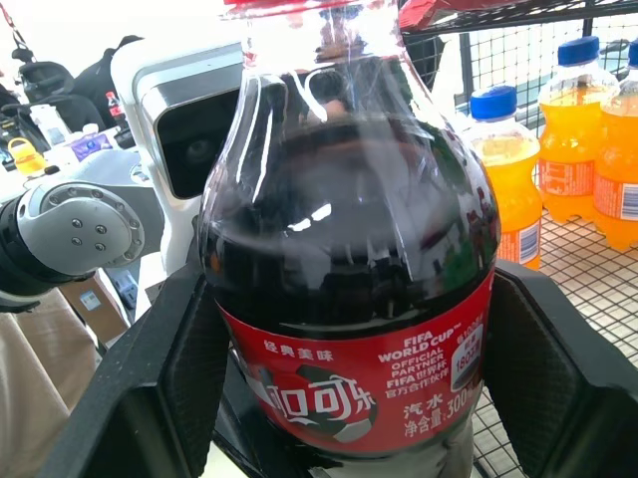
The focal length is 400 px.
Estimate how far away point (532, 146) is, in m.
0.275
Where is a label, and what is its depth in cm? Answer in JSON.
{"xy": [377, 393], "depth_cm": 6.4}
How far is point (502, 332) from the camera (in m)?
0.075
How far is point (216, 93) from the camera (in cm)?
10.9
